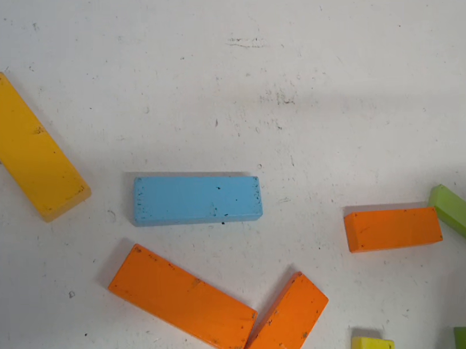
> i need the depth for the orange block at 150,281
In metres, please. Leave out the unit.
0.235
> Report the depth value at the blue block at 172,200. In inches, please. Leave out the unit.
10.1
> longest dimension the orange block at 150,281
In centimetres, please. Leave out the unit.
8.9
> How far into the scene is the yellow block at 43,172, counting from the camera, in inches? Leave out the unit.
9.3
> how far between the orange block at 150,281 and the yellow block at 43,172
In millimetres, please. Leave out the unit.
91
